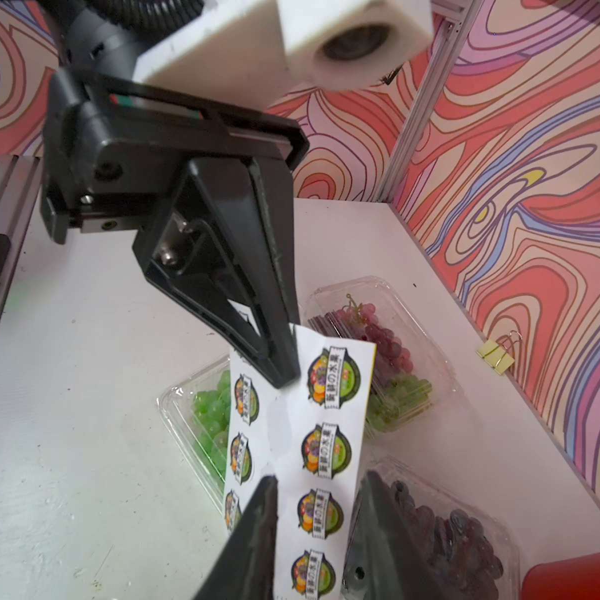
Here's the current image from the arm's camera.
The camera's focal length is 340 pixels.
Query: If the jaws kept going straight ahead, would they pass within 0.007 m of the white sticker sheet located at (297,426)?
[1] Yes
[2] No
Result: [2]
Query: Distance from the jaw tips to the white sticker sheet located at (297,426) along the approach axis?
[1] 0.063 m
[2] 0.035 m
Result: [2]
